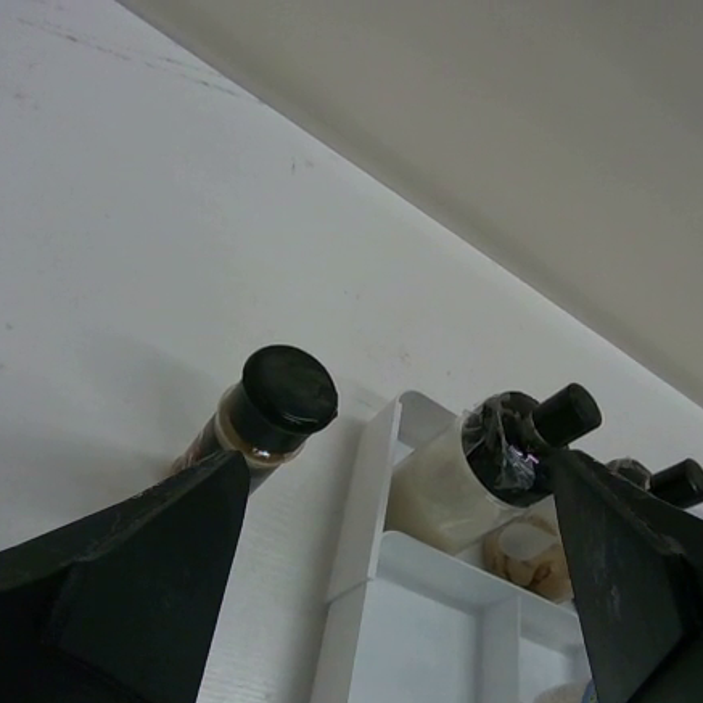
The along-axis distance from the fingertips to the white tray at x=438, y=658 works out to 2.5 cm.
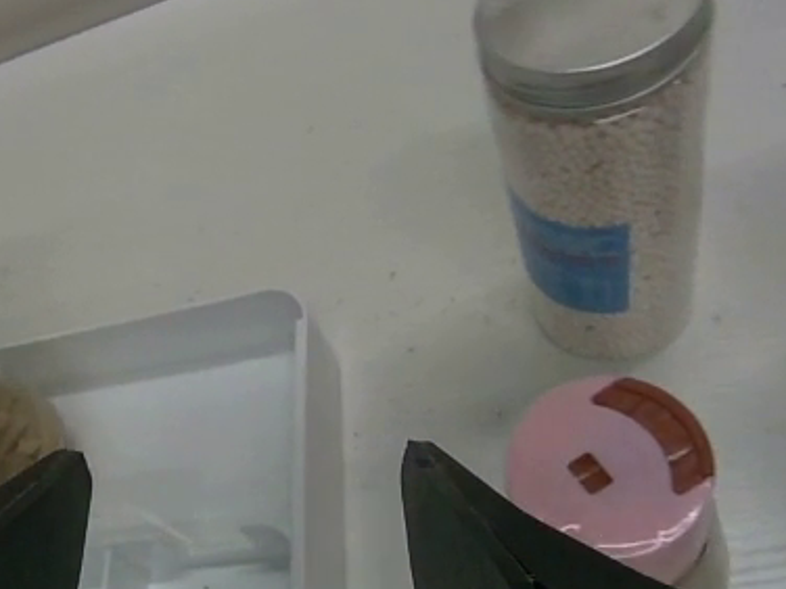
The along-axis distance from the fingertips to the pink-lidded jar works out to 2.4 cm.
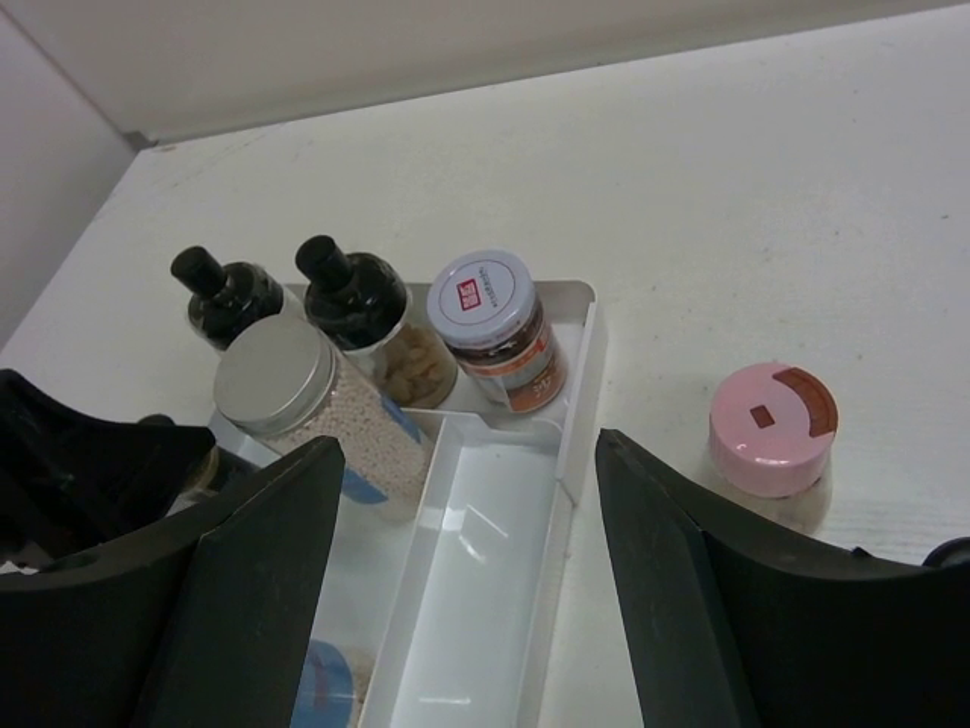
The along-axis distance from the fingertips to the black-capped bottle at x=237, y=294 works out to 19.2 cm.
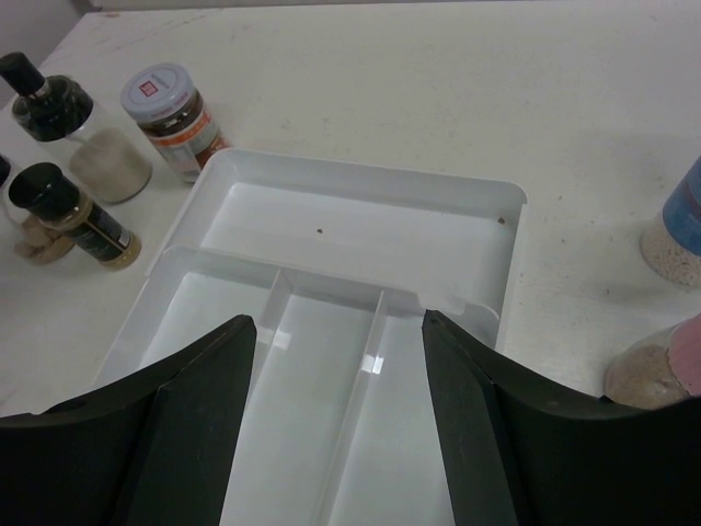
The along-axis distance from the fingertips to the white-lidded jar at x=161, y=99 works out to 25.0 cm.
